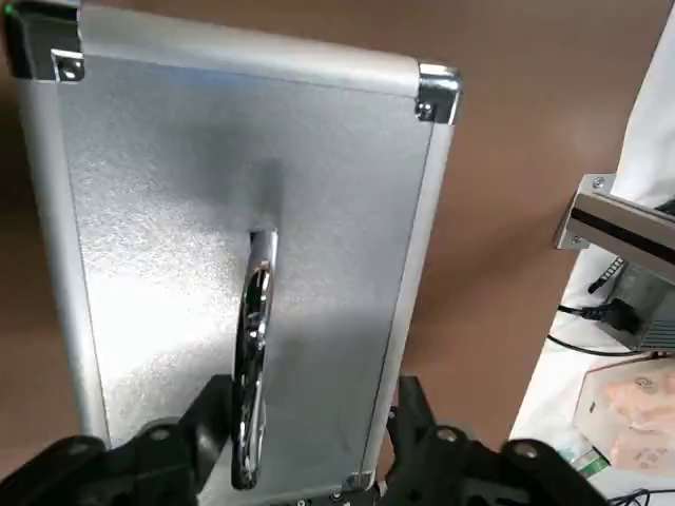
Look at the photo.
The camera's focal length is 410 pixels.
How far into the scene is point (517, 198), counting from the camera? (Unit: cm) 38.1 cm
depth check: point (384, 41) vs point (293, 305), which is farther Point (384, 41)
From the camera, how far is point (441, 168)? (Unit: cm) 17.5 cm
How much farther away does point (2, 197) sit than point (290, 357)? (Unit: cm) 7.4 cm
Find out if point (357, 434) is farther than 60 cm from the camera No
